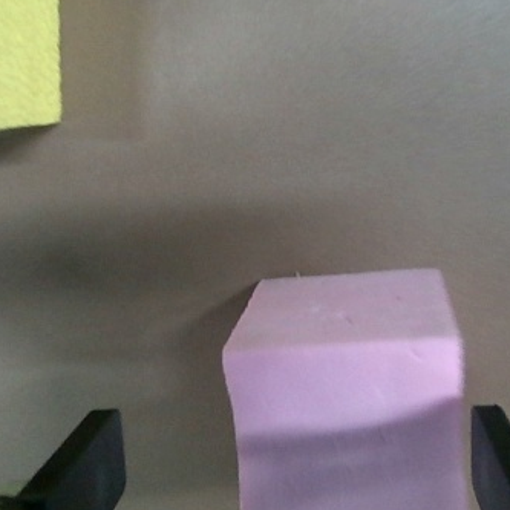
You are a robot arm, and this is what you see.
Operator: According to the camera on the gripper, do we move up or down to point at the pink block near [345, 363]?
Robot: In the picture, up.
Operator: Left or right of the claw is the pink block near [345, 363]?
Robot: Hmm, right.
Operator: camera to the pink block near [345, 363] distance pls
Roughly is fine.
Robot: Roughly 155 millimetres from the viewpoint.
